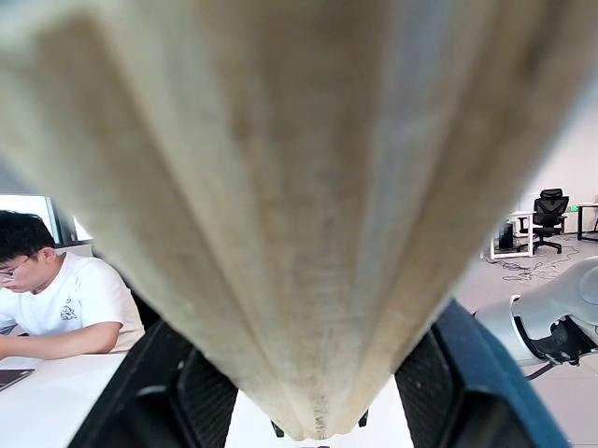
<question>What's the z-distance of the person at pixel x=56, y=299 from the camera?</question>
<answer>About 0.977 meters.</answer>
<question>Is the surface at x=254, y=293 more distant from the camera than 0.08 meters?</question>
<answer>No.</answer>
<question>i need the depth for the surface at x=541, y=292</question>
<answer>The surface at x=541, y=292 sits about 0.295 meters away.</answer>
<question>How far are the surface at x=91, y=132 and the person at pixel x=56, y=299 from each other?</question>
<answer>I'd say 1.279 meters.</answer>
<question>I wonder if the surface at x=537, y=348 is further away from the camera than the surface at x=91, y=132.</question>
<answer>Yes.</answer>
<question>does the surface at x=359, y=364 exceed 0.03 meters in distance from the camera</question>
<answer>Yes.</answer>
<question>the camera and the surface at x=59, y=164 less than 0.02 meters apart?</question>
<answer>No.</answer>
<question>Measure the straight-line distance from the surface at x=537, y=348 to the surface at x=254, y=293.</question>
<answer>Around 0.353 meters, point to point.</answer>
